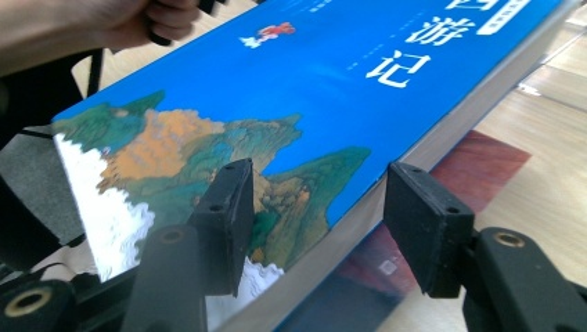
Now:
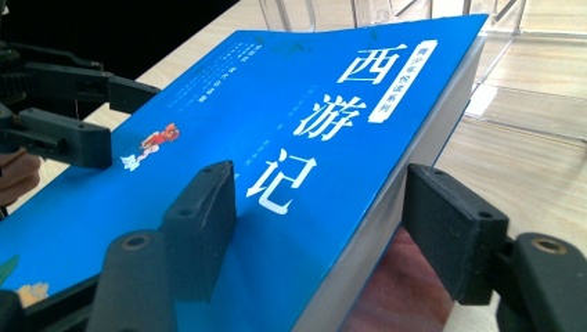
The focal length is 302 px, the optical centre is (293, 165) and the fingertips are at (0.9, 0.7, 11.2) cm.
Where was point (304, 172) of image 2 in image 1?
[419, 64]
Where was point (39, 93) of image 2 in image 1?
out of view
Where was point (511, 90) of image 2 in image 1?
[570, 74]
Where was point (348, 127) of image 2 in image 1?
[458, 38]
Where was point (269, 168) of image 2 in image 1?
[385, 61]
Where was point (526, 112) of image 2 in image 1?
[580, 95]
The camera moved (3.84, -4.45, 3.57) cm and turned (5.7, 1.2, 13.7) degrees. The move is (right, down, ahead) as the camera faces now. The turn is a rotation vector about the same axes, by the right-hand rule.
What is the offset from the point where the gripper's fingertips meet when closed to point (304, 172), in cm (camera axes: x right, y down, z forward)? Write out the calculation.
In image 1: (419, 64)
Lens distortion: small
With the camera's turn undone = (419, 64) rotated by (-5.7, -1.2, -13.7) degrees = (385, 72)
Shift in y = 72 - 172 = -100 px
Pixels from centre = 72 - 165 = -93 px
Depth = (focal length * move down - pixels from centre * move ahead) / shift = (302 * (-4.45) - (-93) * 3.57) / (-100) = (-1343.9 - (-332.01)) / (-100) = -1011.89 / (-100) = 10.1 cm
Right of the camera = (x - centre x) * depth / focal length = (304 - 293) * 10.1 / 302 = 0.4 cm
Down from the camera = (y - centre y) * depth / focal length = (172 - 165) * 10.1 / 302 = 0.2 cm
Offset = (right, down, depth) - fingertips = (0.4, 0.2, 10.1) - (0.9, 0.7, 11.2) = (-0.5, -0.5, -1.1) cm
Would closing now pinch that exact spot? yes
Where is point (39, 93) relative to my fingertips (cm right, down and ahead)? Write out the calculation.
In image 1: out of view, so can't triangulate
Estimated depth ~ 19.5 cm
Right of the camera ~ -16.6 cm
Down from the camera ~ -4.7 cm
Offset = (right, down, depth) - fingertips = (-16.6, -4.7, 19.5) - (0.9, 0.7, 11.2) = (-17.5, -5.4, 8.3) cm
Would closing now pinch that exact spot? no
